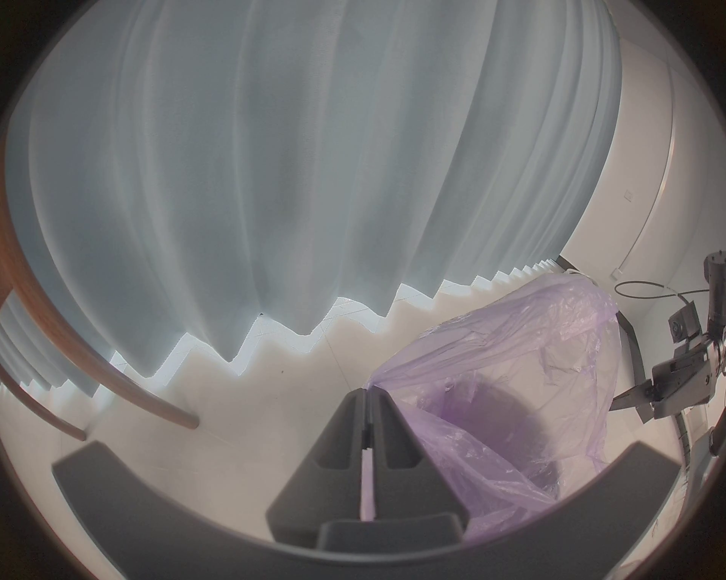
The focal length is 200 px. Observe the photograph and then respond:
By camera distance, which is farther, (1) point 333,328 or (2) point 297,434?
(1) point 333,328

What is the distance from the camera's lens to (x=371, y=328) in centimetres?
52.1

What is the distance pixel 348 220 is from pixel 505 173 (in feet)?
1.57

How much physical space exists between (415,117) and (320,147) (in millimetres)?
190

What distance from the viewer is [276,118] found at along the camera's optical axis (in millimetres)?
179

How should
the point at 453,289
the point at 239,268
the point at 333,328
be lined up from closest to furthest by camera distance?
the point at 239,268
the point at 333,328
the point at 453,289

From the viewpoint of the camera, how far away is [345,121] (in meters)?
0.20

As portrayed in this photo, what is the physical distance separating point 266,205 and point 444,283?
685mm

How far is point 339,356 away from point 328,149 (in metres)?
0.40

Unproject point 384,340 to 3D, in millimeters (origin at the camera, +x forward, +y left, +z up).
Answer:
(500, -55, -131)

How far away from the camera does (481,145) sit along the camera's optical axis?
1.106 ft

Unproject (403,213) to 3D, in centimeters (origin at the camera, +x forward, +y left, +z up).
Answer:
(35.1, -7.7, 14.3)

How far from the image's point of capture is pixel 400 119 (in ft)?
0.85

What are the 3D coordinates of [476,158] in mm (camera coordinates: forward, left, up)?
(358, -261, 302)

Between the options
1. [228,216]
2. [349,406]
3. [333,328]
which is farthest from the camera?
[333,328]

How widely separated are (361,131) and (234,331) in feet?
1.37

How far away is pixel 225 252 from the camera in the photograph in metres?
0.26

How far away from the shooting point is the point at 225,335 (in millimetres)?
313

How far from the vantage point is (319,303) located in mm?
396

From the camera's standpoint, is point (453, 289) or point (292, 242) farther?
point (453, 289)

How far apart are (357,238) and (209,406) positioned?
465 millimetres

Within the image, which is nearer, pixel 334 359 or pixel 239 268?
pixel 239 268

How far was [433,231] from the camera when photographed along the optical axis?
0.50 metres
